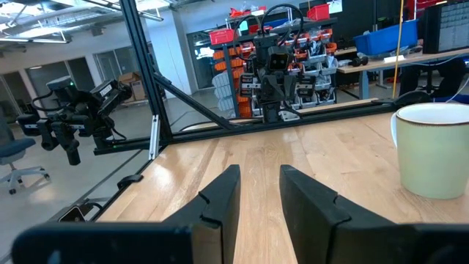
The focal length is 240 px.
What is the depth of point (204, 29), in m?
5.014
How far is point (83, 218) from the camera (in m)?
0.414
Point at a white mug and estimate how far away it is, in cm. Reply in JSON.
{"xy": [437, 147], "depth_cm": 30.3}
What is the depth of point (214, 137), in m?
0.765
